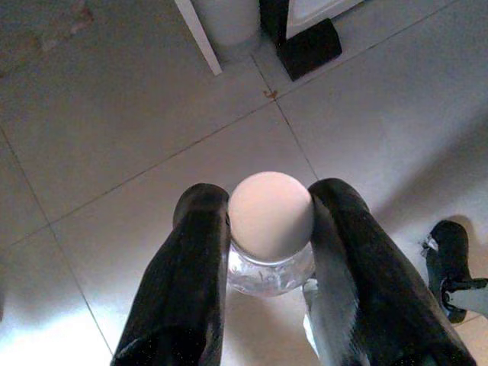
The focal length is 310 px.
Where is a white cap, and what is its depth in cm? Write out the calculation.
Location: (270, 203)
Endpoints: (265, 171), (278, 260)
Span in the image = √((278 - 265)² + (260 - 171)²) = 90 px
True span ≈ 2.6 cm
Distance = focal length × true span / span in the image = 310 × 2.6 / 90 = 9.0 cm
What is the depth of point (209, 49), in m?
0.551
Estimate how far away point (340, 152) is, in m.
0.634
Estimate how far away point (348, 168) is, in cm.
63.2
